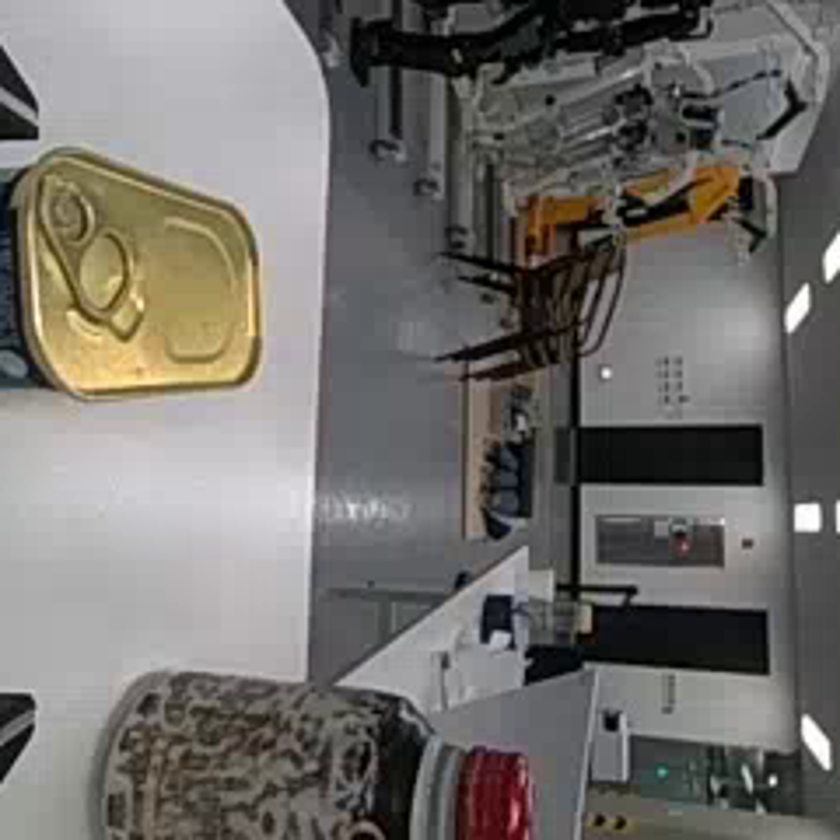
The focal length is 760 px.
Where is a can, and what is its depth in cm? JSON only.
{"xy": [64, 271], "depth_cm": 16.4}
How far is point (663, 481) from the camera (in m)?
8.29
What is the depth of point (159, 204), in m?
0.20
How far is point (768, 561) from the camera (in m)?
7.99
